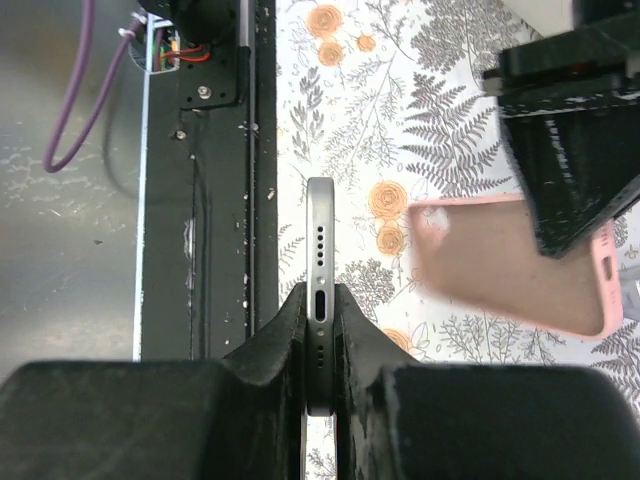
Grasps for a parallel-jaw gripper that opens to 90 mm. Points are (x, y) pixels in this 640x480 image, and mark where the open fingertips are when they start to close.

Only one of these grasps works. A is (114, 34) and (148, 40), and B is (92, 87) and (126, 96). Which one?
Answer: B

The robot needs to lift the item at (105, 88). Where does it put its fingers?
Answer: [[86, 101], [120, 109]]

